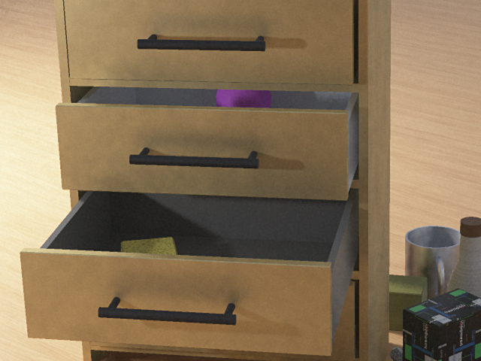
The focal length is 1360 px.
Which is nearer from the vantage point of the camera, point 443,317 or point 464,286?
point 443,317

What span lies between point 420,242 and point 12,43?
182.4 centimetres

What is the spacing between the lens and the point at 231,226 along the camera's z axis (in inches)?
66.50

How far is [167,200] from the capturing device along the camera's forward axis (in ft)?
5.556

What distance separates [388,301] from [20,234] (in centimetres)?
75.7

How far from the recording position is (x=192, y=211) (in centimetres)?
169.2

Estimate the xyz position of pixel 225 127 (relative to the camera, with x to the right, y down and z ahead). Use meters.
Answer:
(-0.017, -0.058, 1.489)

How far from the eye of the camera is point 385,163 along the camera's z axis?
1.771 metres

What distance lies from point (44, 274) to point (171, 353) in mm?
306

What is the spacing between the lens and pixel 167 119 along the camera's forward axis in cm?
149.8

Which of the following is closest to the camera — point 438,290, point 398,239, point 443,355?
point 443,355

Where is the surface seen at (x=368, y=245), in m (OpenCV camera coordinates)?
(0.150, 0.076, 1.588)

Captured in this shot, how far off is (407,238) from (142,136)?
26.90 inches

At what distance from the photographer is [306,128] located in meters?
1.471

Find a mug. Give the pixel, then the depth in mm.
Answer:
[432,256], 2022 mm

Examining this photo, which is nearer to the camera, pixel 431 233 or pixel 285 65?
pixel 285 65

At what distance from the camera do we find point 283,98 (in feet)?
5.819

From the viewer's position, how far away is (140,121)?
1505 millimetres
